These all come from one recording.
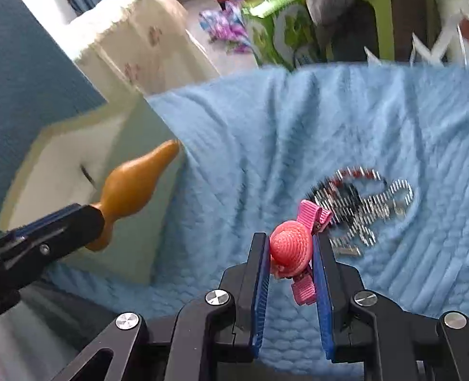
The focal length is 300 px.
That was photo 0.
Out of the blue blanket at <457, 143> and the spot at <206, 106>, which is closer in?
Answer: the blue blanket at <457, 143>
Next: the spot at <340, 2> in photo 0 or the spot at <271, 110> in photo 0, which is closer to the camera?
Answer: the spot at <271, 110> in photo 0
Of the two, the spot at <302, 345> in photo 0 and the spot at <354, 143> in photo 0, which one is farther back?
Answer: the spot at <354, 143> in photo 0
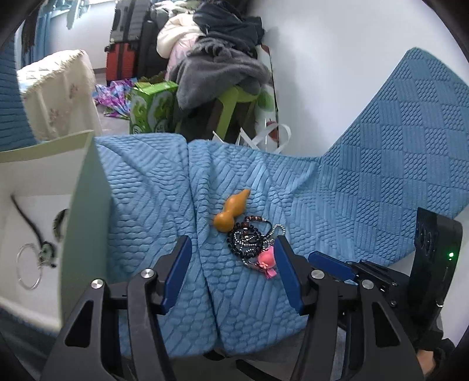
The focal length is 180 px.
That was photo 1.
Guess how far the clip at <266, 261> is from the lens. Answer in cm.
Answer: 21.8 cm
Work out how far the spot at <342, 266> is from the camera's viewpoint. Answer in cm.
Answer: 14.7 cm
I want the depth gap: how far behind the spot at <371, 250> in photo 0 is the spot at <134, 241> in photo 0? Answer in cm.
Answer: 5.6 cm
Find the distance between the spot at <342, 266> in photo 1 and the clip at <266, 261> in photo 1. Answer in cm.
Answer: 9.9 cm
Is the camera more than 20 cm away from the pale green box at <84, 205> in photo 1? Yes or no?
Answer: no
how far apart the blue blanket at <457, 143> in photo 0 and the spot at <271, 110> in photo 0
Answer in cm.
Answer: 21.9 cm
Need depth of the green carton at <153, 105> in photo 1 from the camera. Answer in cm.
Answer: 58.8 cm
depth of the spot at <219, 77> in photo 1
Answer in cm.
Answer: 49.2 cm
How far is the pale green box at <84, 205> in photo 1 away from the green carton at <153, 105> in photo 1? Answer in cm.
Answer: 61.5 cm
